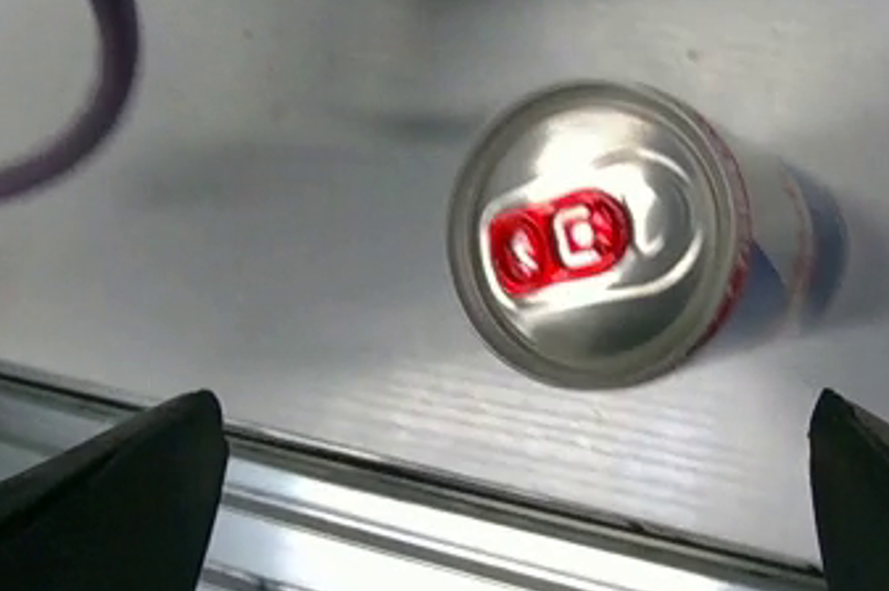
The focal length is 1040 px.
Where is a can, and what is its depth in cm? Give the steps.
Position in the image: (623, 238)
Opposite edges: (593, 83), (684, 361)
Size in pixels = sqrt((684 - 593)^2 + (361 - 83)^2) = 293 px
Real size ≈ 4.8 cm
Distance from the camera = focal length * real size / size in pixels = 1040 * 4.8 / 293 = 17.0 cm
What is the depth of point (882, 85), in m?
0.277
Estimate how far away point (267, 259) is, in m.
0.358
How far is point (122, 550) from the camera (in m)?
0.116
